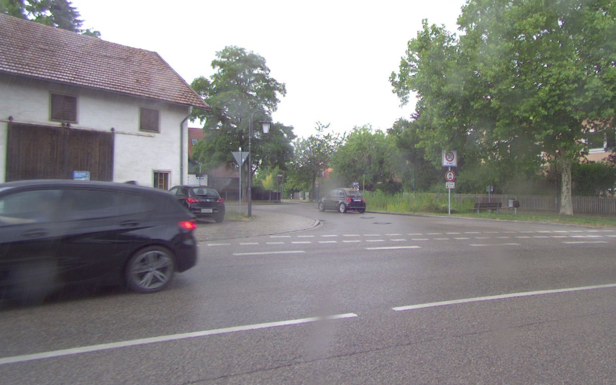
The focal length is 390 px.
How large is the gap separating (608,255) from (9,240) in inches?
405

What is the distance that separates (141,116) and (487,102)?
15206 mm

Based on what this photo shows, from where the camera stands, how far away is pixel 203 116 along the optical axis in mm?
38038

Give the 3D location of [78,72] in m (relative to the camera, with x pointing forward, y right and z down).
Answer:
(16.55, -9.38, -4.75)

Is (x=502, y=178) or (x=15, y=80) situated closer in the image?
(x=15, y=80)

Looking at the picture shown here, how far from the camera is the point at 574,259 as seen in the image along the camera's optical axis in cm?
774

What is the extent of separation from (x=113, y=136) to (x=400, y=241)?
541 inches

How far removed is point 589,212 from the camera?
1969 cm

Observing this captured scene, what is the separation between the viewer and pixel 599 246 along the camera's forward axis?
30.8 feet

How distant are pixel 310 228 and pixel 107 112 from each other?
10949 mm

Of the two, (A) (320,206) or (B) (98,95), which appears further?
(A) (320,206)

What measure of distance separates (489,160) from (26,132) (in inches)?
924

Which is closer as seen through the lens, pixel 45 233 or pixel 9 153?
pixel 45 233

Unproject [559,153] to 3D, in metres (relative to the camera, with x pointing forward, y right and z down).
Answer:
(16.90, 11.21, -1.66)

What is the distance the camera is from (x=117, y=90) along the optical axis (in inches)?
660

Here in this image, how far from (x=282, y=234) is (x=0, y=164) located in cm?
1143

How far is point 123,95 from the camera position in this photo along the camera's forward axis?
58.6ft

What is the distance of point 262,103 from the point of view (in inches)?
1717

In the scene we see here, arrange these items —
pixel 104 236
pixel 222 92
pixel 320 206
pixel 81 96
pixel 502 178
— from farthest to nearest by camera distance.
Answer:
pixel 222 92
pixel 502 178
pixel 320 206
pixel 81 96
pixel 104 236

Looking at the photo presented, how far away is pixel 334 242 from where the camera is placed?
9593mm

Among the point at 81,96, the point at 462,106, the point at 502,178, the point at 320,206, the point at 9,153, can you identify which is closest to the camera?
the point at 9,153

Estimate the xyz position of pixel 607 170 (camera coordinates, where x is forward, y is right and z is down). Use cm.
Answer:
(2276, 1805, -127)

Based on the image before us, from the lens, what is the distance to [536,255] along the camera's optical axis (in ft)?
26.8
